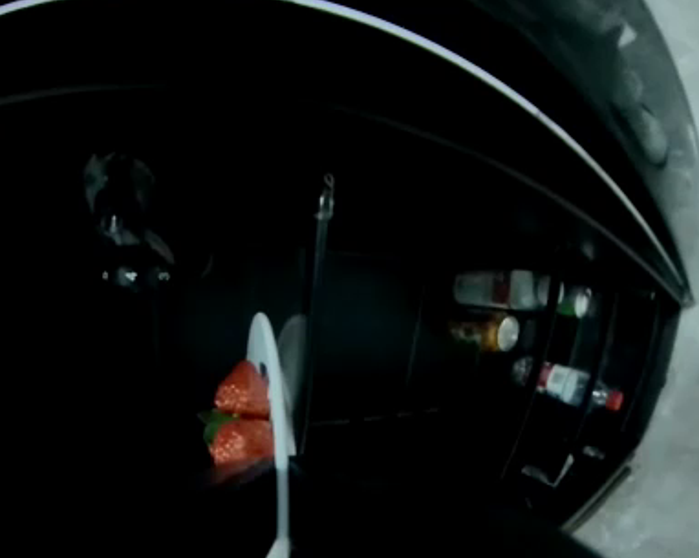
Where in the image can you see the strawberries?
(242, 410)

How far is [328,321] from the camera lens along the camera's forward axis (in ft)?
1.337

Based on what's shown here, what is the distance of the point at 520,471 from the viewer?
0.355 metres

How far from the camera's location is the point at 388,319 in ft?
1.476

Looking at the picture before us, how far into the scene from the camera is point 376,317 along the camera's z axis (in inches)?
17.32

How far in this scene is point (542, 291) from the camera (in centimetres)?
37.6

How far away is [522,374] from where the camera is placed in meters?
0.573

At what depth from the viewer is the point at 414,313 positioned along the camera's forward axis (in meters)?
0.469

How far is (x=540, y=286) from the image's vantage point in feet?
1.248
